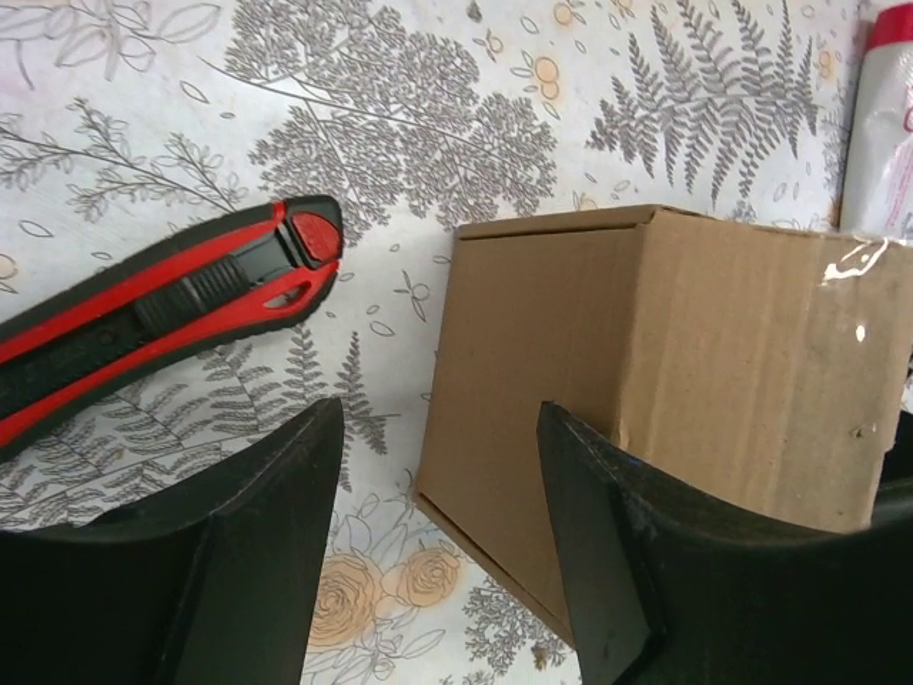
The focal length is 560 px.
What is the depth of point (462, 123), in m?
0.21
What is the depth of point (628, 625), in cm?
7.8
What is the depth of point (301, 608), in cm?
11.0
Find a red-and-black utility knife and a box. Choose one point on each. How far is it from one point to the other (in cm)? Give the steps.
Red-and-black utility knife: at (248, 271), depth ≈ 17.3 cm
Box: at (736, 353), depth ≈ 14.5 cm
Difference in the image plane ≈ 13.9 cm
Depth difference = 17.3 - 14.5 = 2.8 cm
Total distance = sqrt(difference in the image plane^2 + depth difference^2) = sqrt(13.9^2 + 2.8^2) = 14.2 cm
